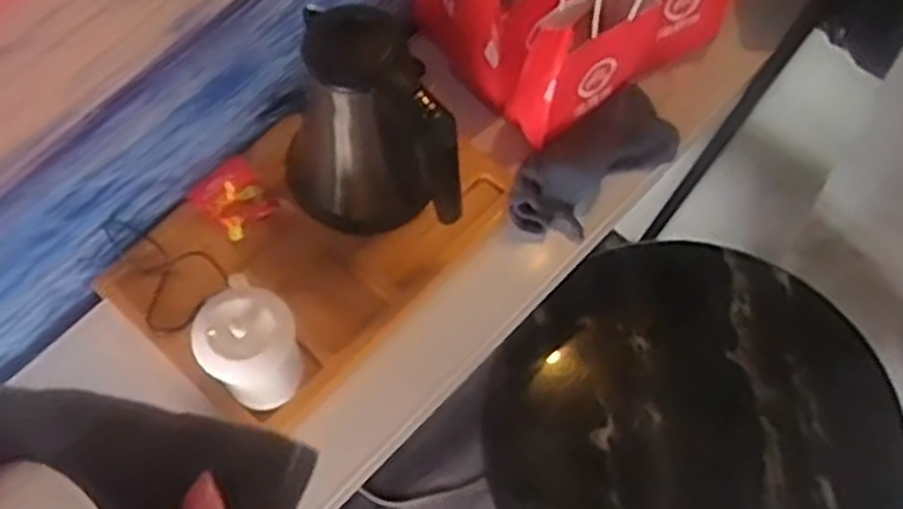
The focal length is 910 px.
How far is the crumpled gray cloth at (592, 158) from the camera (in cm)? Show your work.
Edge pixels: (517, 228), (655, 108)
Real size ≈ 18.6 cm
Apparent size = √((655 - 517)² + (228 - 108)²) = 183 px
Distance = focal length × real size / apparent size = 910 × 18.6 / 183 = 92.5 cm
